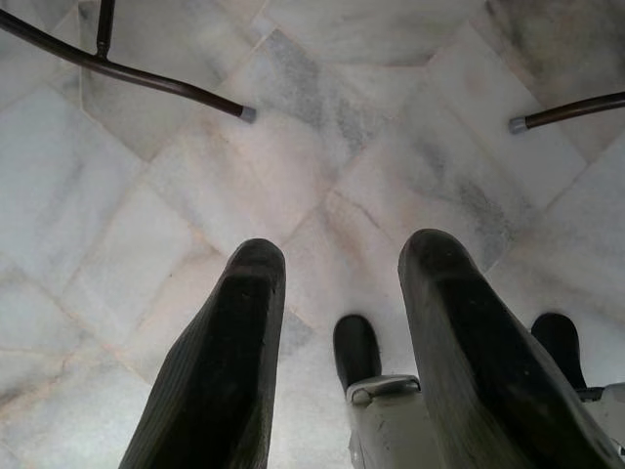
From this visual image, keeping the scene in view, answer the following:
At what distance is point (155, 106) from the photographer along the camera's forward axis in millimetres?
708

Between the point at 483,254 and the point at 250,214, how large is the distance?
39.0cm

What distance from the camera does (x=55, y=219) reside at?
0.702 meters

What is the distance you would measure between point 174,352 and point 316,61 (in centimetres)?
71.0

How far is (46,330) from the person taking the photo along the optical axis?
2.250ft

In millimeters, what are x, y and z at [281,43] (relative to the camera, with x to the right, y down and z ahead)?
(-57, -336, 708)

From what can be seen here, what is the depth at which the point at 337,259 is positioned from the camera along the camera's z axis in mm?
665

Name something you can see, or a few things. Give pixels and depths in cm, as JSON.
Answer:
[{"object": "tiled floor", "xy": [391, 147], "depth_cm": 67.8}]

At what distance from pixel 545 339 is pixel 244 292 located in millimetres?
679

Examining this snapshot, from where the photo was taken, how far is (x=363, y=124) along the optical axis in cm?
68.4

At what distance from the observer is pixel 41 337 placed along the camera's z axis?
68.6cm

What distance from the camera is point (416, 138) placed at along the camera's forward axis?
677mm

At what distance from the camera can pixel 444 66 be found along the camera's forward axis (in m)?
0.686

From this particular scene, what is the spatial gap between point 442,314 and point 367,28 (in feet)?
2.411

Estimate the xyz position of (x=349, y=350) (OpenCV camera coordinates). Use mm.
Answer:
(54, 179, 621)
